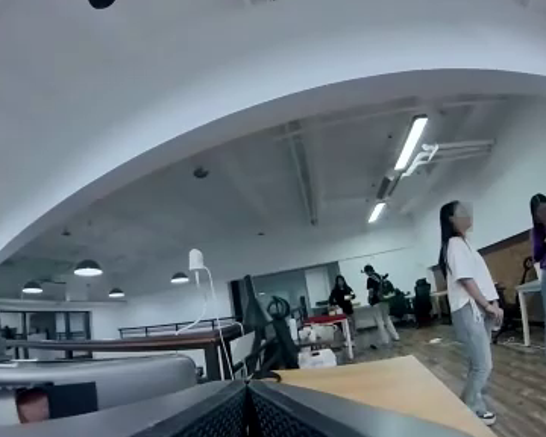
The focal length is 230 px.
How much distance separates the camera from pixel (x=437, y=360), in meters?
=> 2.294 m
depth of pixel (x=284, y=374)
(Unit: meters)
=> 0.925 m
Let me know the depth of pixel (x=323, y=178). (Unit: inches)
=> 174.2 in
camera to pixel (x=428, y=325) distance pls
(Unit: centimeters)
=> 419.9 cm
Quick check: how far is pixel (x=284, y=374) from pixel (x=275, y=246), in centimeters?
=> 435.4 cm
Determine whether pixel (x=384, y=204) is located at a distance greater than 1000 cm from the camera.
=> No
